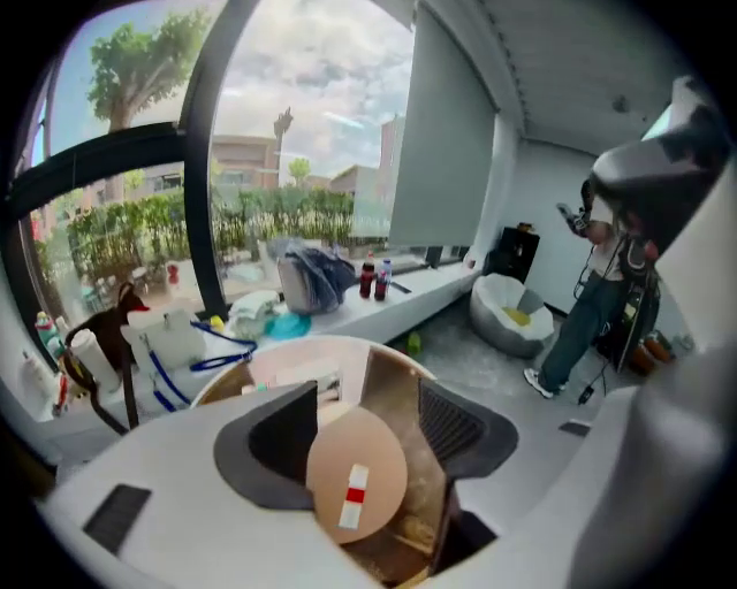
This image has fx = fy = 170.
Pixel <350, 357> and pixel <442, 145>: distance?
(A) 264.1 centimetres
(B) 490.6 centimetres
(C) 142.1 centimetres
-> (C)
Pixel <481, 185> and pixel <449, 238>: distance?
(A) 43.8 centimetres
(B) 165.6 centimetres
(C) 22.6 centimetres
(D) 85.2 centimetres
-> (D)
Pixel <460, 281> and pixel <303, 293>: distance?
(A) 103.3 centimetres
(B) 146.6 centimetres
(C) 295.1 centimetres
(D) 208.0 centimetres
-> (B)
